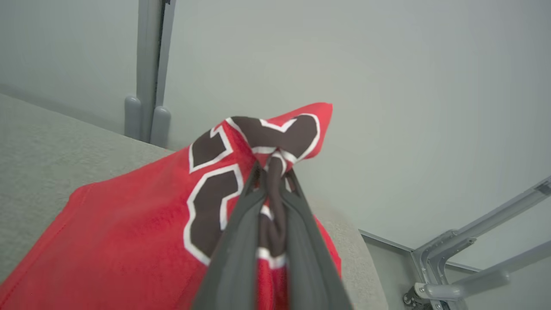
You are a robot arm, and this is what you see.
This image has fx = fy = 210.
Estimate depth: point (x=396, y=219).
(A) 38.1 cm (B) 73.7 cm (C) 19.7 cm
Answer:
(B) 73.7 cm
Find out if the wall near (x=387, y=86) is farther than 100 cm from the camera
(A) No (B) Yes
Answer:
(A) No
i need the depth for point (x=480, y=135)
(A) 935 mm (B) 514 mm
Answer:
(B) 514 mm
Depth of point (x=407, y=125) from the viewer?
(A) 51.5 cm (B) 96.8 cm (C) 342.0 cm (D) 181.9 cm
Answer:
(A) 51.5 cm
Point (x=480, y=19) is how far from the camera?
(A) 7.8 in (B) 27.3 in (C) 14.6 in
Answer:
(C) 14.6 in
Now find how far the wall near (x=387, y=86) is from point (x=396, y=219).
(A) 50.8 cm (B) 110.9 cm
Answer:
(A) 50.8 cm
